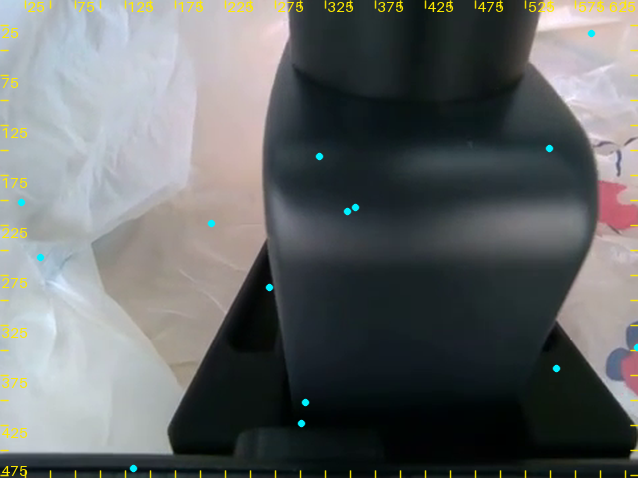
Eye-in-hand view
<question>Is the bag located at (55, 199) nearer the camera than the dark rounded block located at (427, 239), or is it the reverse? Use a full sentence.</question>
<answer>The bag located at (55, 199) and the dark rounded block located at (427, 239) differ in depth, and the closer of them is the dark rounded block.</answer>
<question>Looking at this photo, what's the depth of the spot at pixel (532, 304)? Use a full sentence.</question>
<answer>Along the camera's viewing axis, the spot at pixel (532, 304) is 5.3 cm out.</answer>
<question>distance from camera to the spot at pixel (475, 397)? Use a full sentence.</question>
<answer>The spot at pixel (475, 397) sits 6.5 cm from the camera.</answer>
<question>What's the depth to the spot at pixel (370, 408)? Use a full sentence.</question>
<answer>The distance from the camera to the spot at pixel (370, 408) is 6.7 cm.</answer>
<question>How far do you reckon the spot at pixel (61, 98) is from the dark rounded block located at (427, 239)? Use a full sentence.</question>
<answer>The spot at pixel (61, 98) and the dark rounded block located at (427, 239) sit about 10.1 cm from each other.</answer>
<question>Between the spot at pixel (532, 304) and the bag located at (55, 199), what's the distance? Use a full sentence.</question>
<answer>As the crow flies, the spot at pixel (532, 304) to the bag located at (55, 199) is 10.8 cm.</answer>
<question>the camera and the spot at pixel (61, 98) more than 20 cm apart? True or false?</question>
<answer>False</answer>
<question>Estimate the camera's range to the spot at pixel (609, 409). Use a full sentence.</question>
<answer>The spot at pixel (609, 409) is at a depth of 6.9 cm.</answer>
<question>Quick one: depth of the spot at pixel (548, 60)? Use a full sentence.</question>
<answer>Measured from the camera, the spot at pixel (548, 60) is 22.3 cm away.</answer>
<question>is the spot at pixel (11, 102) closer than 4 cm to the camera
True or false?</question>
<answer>False</answer>
